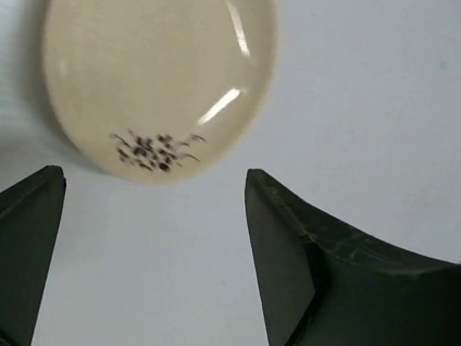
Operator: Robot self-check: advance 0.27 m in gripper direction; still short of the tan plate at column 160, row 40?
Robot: No
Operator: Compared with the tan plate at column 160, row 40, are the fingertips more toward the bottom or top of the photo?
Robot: Bottom
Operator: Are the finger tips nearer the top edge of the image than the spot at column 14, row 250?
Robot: Yes
